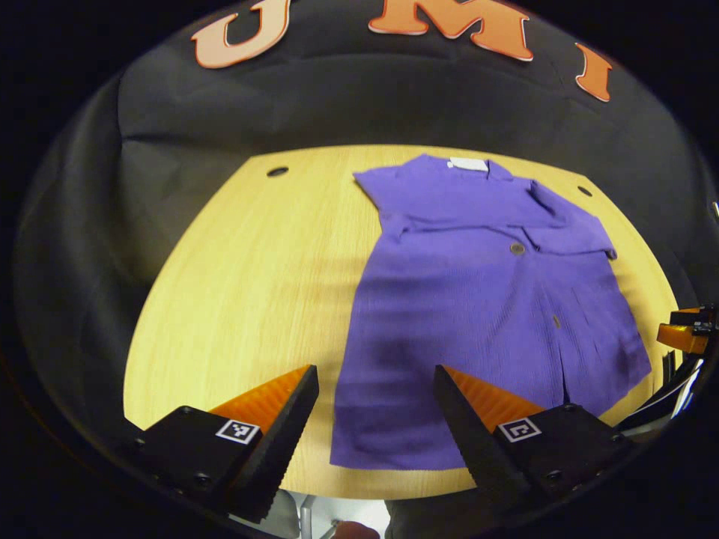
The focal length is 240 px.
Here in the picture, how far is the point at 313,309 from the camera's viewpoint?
27.0cm

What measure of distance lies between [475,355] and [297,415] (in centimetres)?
18.8

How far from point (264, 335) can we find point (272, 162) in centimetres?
55.3

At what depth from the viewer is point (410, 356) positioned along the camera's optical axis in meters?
0.22

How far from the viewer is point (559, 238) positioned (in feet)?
0.99

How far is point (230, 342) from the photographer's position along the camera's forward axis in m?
0.25

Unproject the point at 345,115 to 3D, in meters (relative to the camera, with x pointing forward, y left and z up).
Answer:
(0.487, 0.041, 0.441)

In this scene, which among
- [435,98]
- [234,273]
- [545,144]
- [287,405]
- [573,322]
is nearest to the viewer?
[287,405]

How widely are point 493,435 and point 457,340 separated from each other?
171mm

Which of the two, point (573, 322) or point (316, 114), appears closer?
point (573, 322)

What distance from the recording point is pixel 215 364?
228mm

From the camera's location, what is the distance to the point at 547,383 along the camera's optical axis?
167 millimetres

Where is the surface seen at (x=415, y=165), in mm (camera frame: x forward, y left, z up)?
(486, -123, 271)

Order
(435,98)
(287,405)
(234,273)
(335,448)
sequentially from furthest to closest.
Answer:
(435,98) → (234,273) → (335,448) → (287,405)

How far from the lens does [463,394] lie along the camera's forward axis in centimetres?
9.9

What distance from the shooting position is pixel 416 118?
19.07 inches

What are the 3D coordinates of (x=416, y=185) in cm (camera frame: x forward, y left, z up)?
(42.2, -10.7, 18.3)

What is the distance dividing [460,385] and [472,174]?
1.673 feet

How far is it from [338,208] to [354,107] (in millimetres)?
341

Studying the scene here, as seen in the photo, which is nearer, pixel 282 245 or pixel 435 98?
pixel 282 245

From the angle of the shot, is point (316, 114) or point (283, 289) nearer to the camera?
point (283, 289)

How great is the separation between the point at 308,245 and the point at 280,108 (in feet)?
1.49

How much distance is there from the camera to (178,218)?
64.7cm
